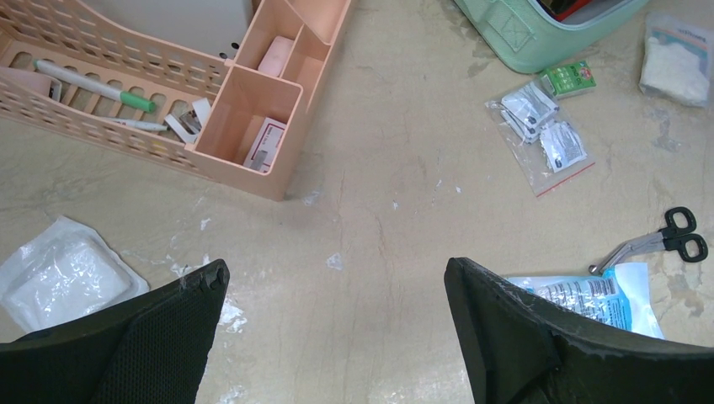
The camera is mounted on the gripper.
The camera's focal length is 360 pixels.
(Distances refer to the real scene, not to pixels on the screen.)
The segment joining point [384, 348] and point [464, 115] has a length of 26.4 cm.
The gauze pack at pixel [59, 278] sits 31.5 cm from the camera.
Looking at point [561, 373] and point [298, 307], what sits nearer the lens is point [561, 373].
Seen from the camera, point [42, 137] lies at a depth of 35.4 cm.
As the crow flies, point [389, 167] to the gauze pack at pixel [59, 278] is 32.2 cm.
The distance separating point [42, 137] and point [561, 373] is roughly 46.6 cm.
